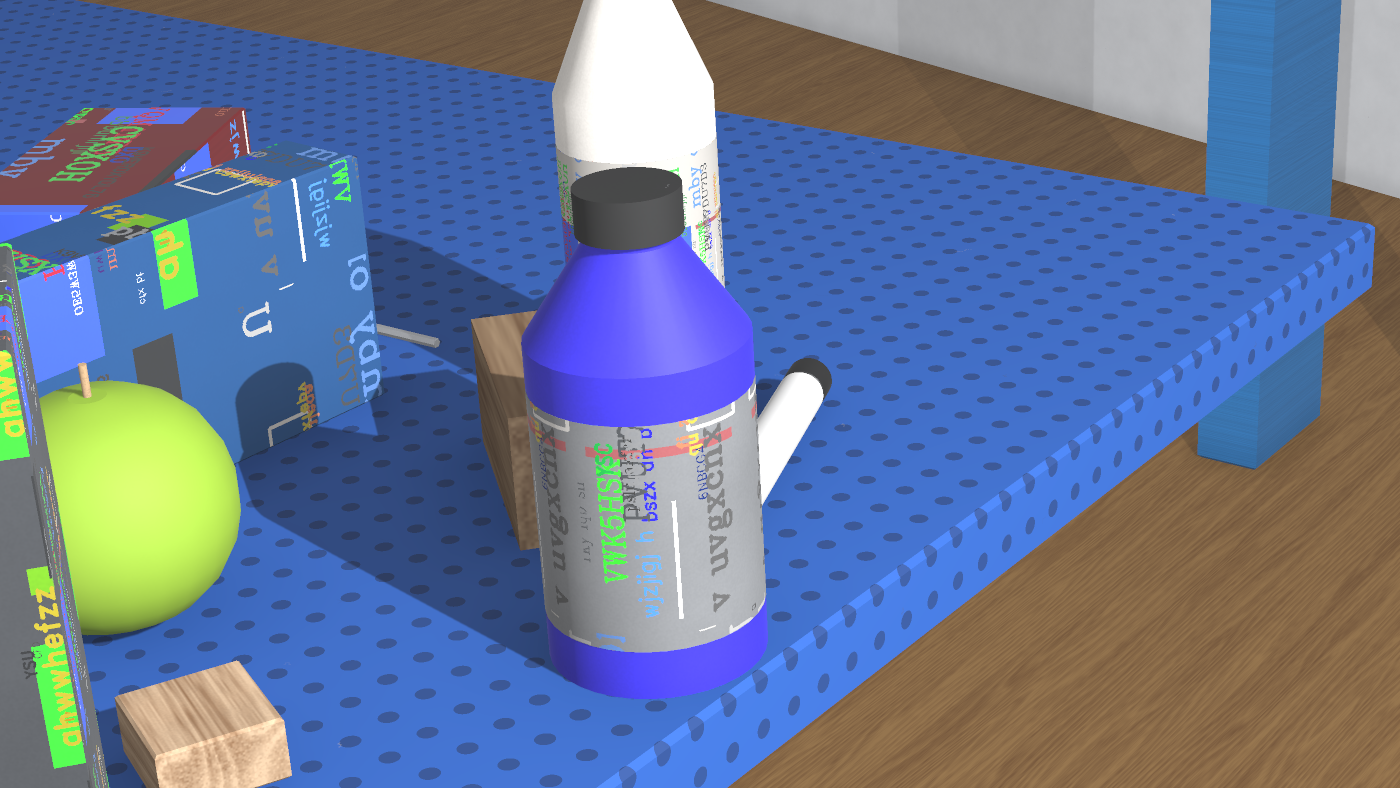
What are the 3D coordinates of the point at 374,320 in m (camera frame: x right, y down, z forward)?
(-0.117, -0.026, 0.870)

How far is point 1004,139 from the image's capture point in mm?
3778

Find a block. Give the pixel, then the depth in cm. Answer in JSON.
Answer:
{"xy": [204, 732], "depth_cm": 63.6}

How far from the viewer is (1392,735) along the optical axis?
7.090 ft

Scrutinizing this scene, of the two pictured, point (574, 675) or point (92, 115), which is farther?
point (92, 115)

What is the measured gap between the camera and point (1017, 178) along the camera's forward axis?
1.064 m

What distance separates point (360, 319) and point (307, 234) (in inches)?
1.68

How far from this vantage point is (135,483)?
0.690m

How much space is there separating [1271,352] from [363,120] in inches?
19.10

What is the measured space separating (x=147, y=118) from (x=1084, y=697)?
147.3 cm

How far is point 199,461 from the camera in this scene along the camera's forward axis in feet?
2.317

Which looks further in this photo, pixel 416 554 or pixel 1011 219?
pixel 1011 219

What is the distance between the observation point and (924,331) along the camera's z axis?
91.0cm

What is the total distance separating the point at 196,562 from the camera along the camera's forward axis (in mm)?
706

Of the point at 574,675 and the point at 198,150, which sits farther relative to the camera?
the point at 198,150

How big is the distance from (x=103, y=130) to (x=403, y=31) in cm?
369.9

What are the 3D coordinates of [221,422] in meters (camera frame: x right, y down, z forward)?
(-0.163, 0.010, 0.824)

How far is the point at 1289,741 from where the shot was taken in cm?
216.1
